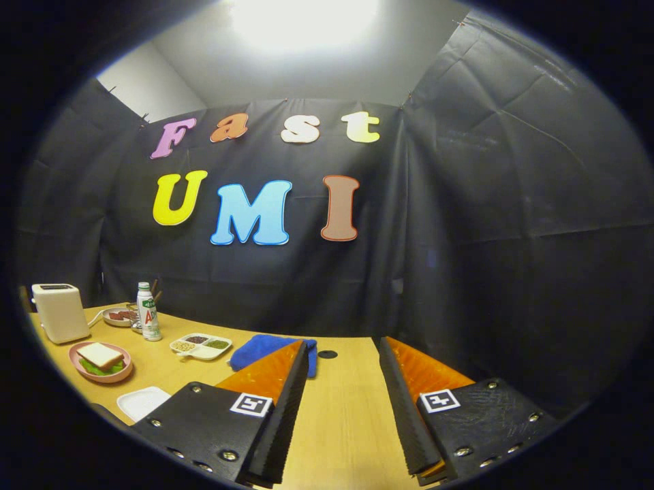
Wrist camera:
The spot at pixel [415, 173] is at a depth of 33.8 inches.
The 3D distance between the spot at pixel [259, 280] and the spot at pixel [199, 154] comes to 31.9 inches.
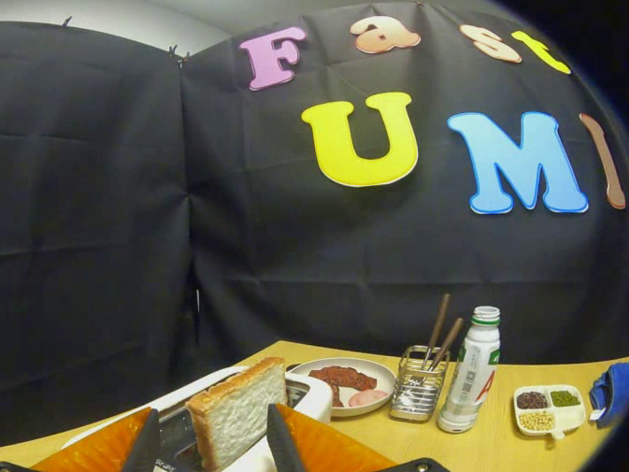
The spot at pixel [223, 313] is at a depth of 36.8 inches.
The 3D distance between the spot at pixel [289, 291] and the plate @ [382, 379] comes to 16.7 inches.
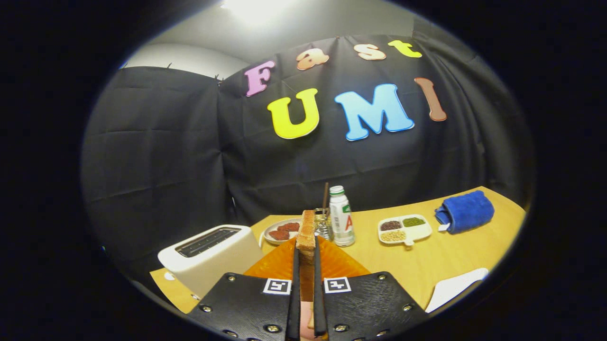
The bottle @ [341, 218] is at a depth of 15.7 inches.
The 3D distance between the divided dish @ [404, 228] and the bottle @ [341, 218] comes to 8.1 inches.
